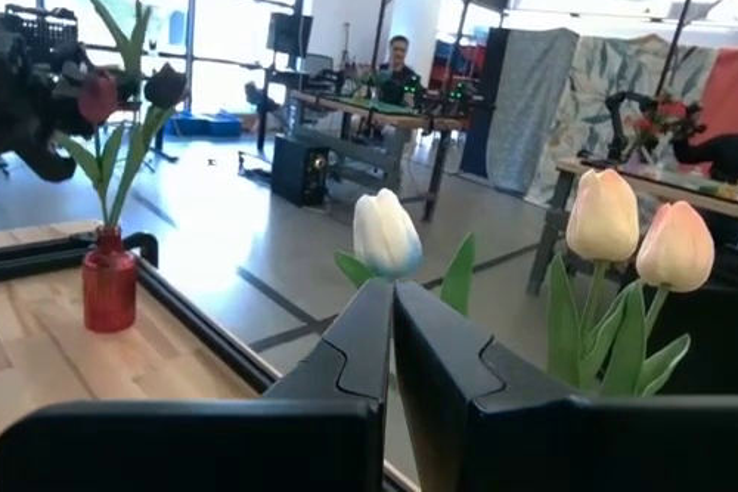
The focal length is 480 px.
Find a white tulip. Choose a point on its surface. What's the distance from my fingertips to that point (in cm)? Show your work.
Where the fingertips would meet: pixel (400, 303), depth ≈ 10.9 cm
White tulip: pixel (387, 234), depth ≈ 22.4 cm
Ahead = object depth − fingertip depth = 22.4 − 10.9 = 11.5 cm
Right of the fingertips ≈ 0.5 cm
Down from the fingertips ≈ -1.3 cm
Distance = √(ahead² + right² + down²) = √(11.5² + 0.5² + (-1.3)²) = 11.6 cm
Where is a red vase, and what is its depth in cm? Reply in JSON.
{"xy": [111, 278], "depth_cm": 56.4}
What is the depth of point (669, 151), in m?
2.700
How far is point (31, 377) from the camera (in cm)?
48.9
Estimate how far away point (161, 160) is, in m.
4.392
